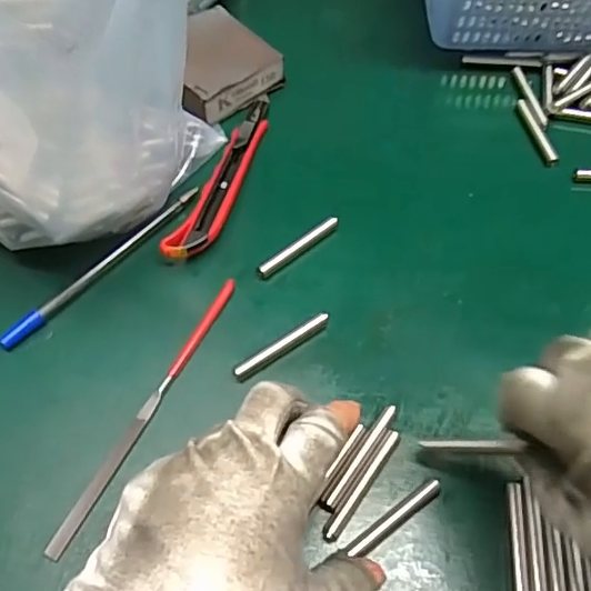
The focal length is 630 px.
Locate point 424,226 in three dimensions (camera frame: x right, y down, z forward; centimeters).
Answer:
(7.9, -4.2, 38.2)

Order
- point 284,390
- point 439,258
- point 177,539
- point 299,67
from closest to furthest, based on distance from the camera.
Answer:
point 177,539 → point 284,390 → point 439,258 → point 299,67

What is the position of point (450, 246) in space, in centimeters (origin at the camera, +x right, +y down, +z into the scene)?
(9.2, -2.9, 37.3)

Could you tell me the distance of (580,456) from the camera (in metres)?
0.196

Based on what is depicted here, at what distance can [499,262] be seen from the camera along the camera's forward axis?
36.7 cm

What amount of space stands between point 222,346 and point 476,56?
302mm

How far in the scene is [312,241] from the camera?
1.201 feet

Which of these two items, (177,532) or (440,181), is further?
(440,181)

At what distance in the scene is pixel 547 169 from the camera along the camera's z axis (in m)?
0.408

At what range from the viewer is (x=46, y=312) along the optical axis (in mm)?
337

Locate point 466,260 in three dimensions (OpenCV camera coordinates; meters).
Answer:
(0.100, -0.021, 0.367)

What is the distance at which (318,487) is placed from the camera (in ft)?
0.797

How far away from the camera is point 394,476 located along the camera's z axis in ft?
0.973

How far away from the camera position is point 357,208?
0.393m

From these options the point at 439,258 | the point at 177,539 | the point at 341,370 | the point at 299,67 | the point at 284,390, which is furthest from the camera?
the point at 299,67

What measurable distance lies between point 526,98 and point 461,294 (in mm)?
178

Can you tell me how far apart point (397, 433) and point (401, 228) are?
136 millimetres

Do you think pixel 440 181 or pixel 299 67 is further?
pixel 299 67

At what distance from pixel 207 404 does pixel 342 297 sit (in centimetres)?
9.7

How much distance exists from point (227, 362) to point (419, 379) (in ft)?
0.327

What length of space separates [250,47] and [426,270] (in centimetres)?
20.4

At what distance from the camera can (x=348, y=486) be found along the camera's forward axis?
0.287m

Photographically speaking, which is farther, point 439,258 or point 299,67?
point 299,67
